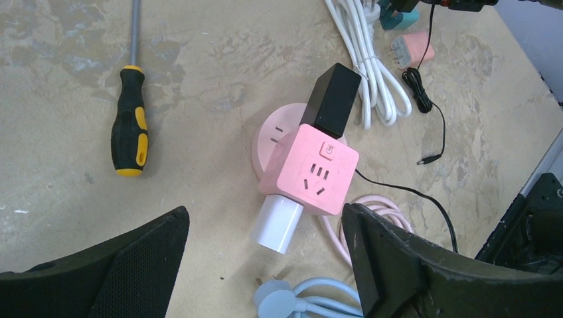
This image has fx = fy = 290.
Looking at this photo, what's the depth of point (x=261, y=36)? Reply in plain English.
Roughly 0.327 meters.
Kindly provide the distance between point (x=115, y=36) and point (x=261, y=36). Reply in plain English.
Roughly 0.149 meters in a straight line.
How far apart are point (x=109, y=177) and point (x=354, y=258) in real space, point to point? Reply in plain English.
About 0.231 meters, straight-line.
Along the viewing direction, how far away is point (x=277, y=82)? Reply in plain English.
The depth is 0.325 meters.
At what distance from the camera does point (x=115, y=36) appear? Reply in plain English.
About 0.276 meters from the camera.
